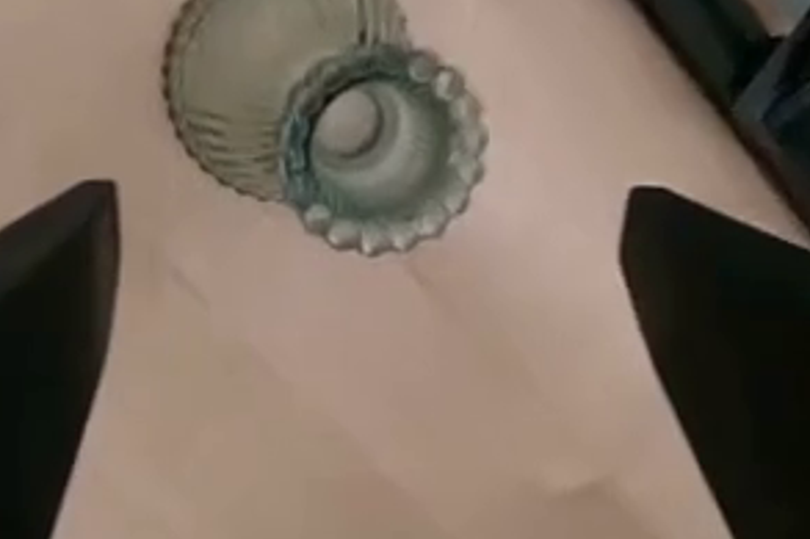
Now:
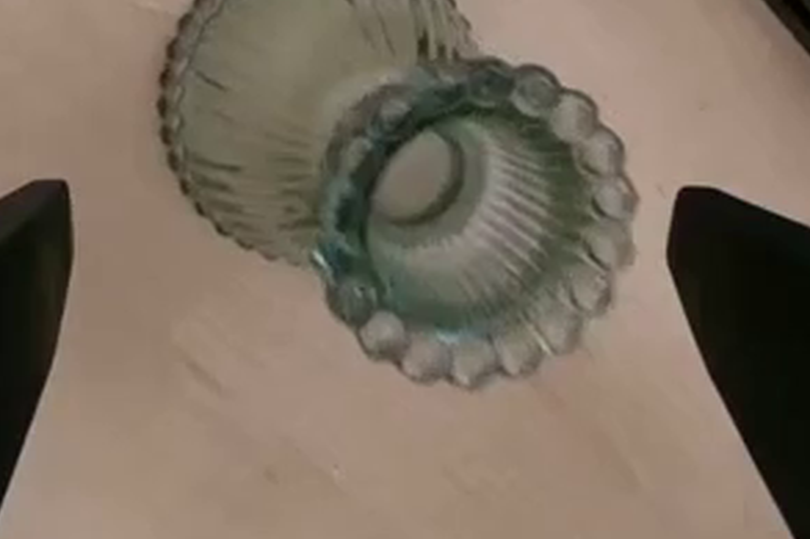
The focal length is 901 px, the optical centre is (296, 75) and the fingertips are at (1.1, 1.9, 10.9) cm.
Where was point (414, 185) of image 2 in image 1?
[344, 126]
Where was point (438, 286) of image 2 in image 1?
[357, 194]
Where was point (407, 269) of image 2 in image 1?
[338, 183]
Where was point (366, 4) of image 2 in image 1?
[324, 0]
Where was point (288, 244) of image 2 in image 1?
[259, 174]
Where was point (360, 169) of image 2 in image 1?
[305, 110]
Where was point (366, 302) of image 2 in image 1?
[307, 195]
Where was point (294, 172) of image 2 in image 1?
[267, 119]
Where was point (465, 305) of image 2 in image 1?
[373, 206]
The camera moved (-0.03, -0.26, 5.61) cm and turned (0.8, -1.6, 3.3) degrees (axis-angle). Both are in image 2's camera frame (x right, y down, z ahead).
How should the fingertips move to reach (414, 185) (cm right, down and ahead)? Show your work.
Match in image 1: (344, 126)
Lens distortion: small
Corrected for the turn = (344, 126) rotated by (-0.8, 1.6, -3.3) degrees = (373, 135)
Parallax in y = 135 - 185 = -50 px
Pixels from centre = 135 - 75 = 60 px
Depth = (focal length * move down - pixels from centre * move ahead) / parallax = (901 * (-0.26) - 60 * 5.61) / (-50) = (-234.26 - 336.6) / (-50) = -570.86 / (-50) = 11.4 cm
Right of the camera = (x - centre x) * depth / focal length = (414 - 296) * 11.4 / 901 = 1.5 cm
Down from the camera = (y - centre y) * depth / focal length = (185 - 75) * 11.4 / 901 = 1.4 cm
Offset = (right, down, depth) - fingertips = (1.5, 1.4, 11.4) - (1.1, 1.9, 10.9) = (0.4, -0.5, 0.5) cm
Between the fingers? maybe
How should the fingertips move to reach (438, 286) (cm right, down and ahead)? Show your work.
Match in image 1: (357, 194)
Lens distortion: small
Corrected for the turn = (357, 194) rotated by (-0.8, 1.6, -3.3) degrees = (390, 203)
Parallax in y = 203 - 286 = -83 px
Pixels from centre = 203 - 75 = 128 px
Depth = (focal length * move down - pixels from centre * move ahead) / parallax = (901 * (-0.26) - 128 * 5.61) / (-83) = (-234.26 - 718.08) / (-83) = -952.34 / (-83) = 11.5 cm
Right of the camera = (x - centre x) * depth / focal length = (438 - 296) * 11.5 / 901 = 1.8 cm
Down from the camera = (y - centre y) * depth / focal length = (286 - 75) * 11.5 / 901 = 2.7 cm
Offset = (right, down, depth) - fingertips = (1.8, 2.7, 11.5) - (1.1, 1.9, 10.9) = (0.7, 0.8, 0.6) cm
Between the fingers? maybe
